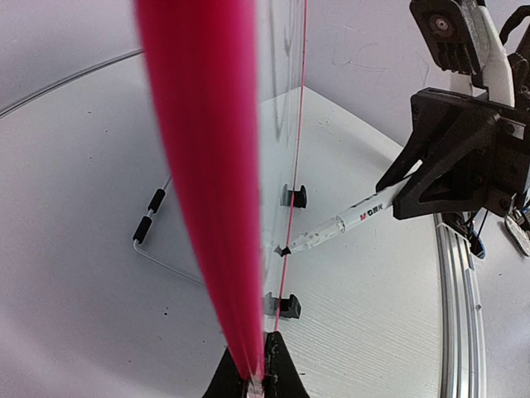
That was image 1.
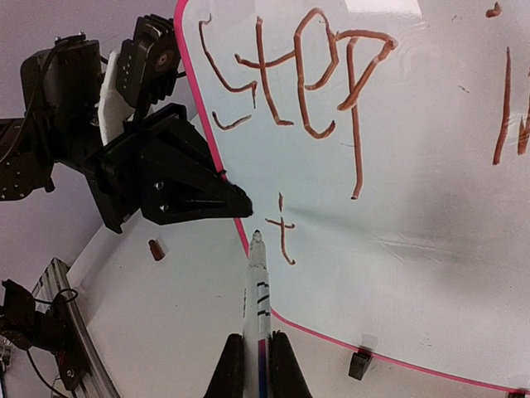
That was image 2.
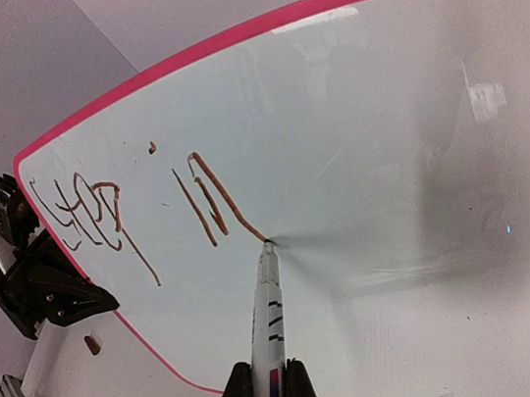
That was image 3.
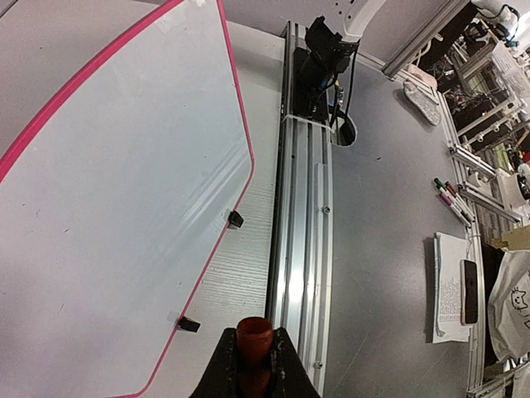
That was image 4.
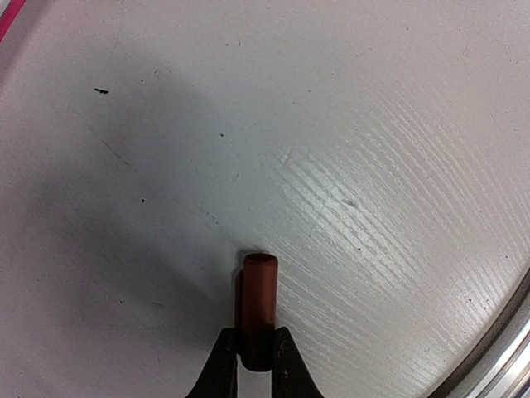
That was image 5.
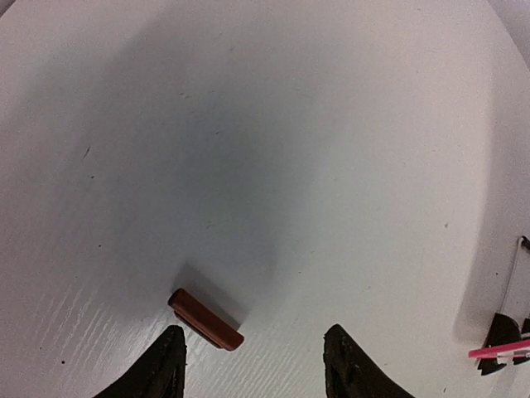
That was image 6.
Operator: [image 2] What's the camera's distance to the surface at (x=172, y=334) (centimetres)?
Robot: 33
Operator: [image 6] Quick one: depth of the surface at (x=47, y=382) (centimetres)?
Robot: 11
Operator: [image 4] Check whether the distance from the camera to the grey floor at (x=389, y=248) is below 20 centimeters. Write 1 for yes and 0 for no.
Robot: 0
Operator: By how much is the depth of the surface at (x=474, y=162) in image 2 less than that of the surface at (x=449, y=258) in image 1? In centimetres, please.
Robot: 32
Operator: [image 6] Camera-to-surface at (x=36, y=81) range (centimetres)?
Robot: 11
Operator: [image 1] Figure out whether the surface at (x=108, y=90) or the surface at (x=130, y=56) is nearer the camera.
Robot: surface at (x=108, y=90)
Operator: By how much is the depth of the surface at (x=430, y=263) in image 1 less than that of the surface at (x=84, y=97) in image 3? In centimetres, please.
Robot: 25
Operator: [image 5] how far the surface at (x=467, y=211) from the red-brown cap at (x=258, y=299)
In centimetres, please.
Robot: 9
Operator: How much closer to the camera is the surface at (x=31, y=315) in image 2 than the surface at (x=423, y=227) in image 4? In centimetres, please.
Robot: 21
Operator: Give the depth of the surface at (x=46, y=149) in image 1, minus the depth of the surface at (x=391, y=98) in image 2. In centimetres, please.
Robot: 19
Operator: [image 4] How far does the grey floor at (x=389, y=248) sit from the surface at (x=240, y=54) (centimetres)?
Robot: 49
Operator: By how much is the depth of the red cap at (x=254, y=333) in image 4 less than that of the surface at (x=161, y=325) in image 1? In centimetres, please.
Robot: 13
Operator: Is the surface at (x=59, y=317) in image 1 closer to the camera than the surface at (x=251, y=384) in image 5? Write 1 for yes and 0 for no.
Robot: 0
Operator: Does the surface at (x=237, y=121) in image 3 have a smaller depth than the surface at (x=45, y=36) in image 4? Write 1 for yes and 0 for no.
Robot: 1
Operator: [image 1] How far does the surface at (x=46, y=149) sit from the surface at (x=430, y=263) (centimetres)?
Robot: 58
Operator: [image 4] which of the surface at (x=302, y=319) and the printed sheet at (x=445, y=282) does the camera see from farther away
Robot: printed sheet at (x=445, y=282)
